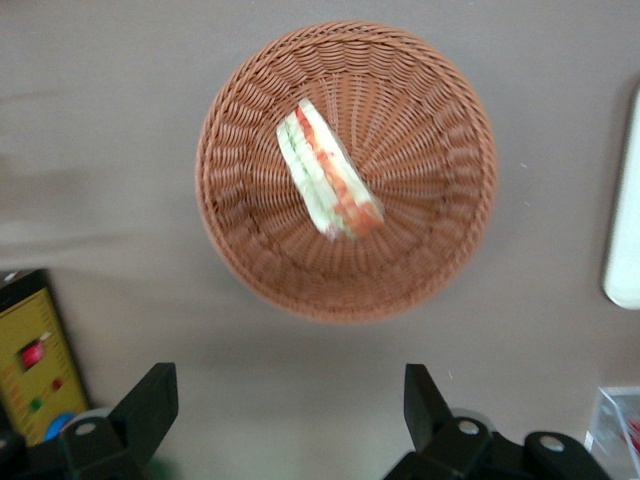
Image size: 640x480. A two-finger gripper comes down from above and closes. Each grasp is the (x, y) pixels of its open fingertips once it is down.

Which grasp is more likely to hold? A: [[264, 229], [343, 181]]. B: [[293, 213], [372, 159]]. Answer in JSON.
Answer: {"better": "B", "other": "finger_hits_object"}

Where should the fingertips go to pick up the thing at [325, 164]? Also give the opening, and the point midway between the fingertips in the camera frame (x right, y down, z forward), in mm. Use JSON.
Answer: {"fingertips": [[299, 205], [360, 161]], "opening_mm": 65, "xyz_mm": [6, -52, 335]}

